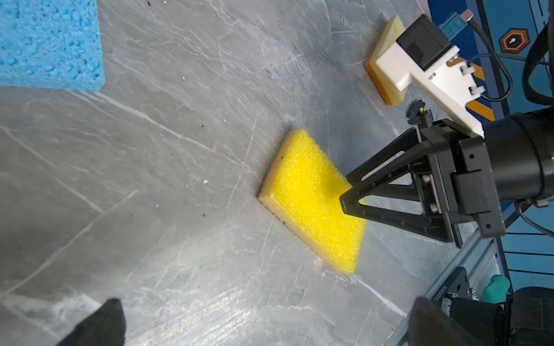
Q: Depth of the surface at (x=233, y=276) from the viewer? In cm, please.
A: 21.0
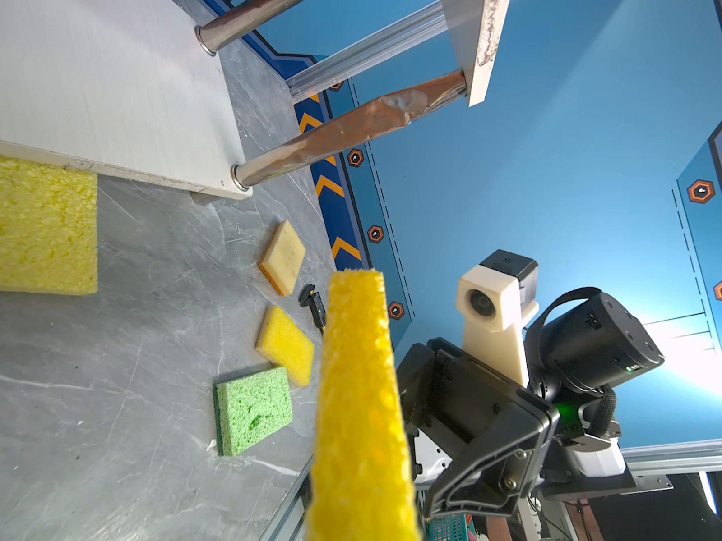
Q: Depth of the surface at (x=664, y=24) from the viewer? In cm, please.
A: 59.7
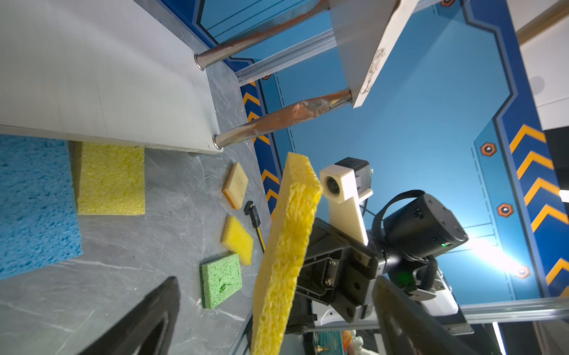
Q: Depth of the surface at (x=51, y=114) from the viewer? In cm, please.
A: 16.4
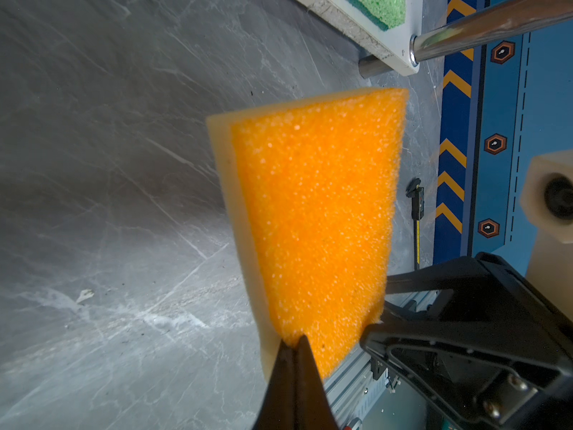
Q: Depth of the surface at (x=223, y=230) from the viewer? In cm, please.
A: 19.6
